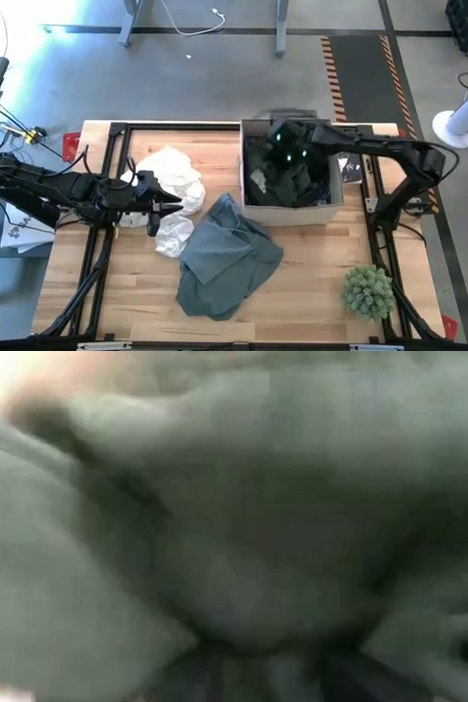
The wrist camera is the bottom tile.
Measured sideways from the fingers, the position of the cloth at pixel [267, 626] is 0.2 centimetres left.
In the gripper's frame, the cloth at pixel [267, 626] sits relative to its pointing line, up or down, at 1.1 centimetres up.
